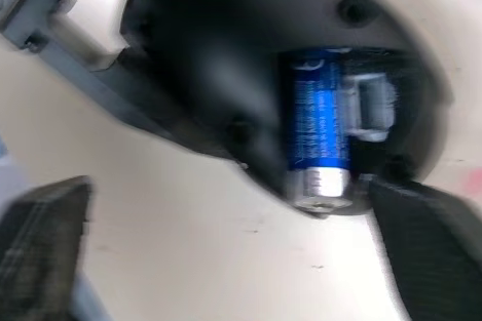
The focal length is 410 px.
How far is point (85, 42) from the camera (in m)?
0.117
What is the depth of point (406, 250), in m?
0.083
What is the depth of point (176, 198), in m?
0.158
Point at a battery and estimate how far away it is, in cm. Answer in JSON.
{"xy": [319, 160], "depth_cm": 10.7}
